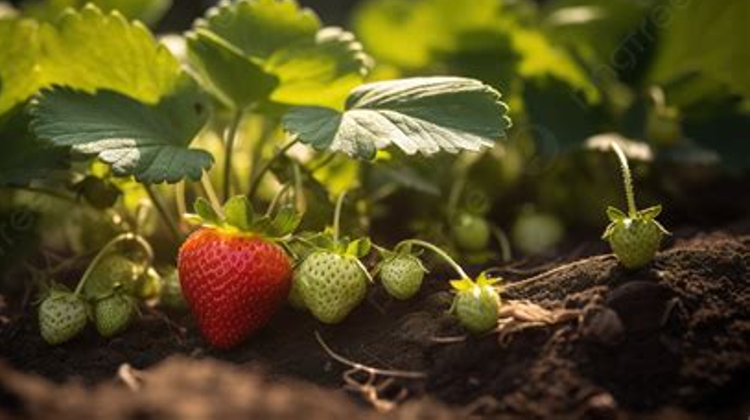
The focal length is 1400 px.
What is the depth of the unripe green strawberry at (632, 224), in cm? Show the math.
Opposite edges: (612, 141), (640, 268)
Physical span ~ 3.5 cm
Span in pixels = sqrt((640 - 612)**2 + (268 - 141)**2) = 130 px
Distance = focal length * physical span / span in pixels = 1400 * 3.5 / 130 = 37.7 cm
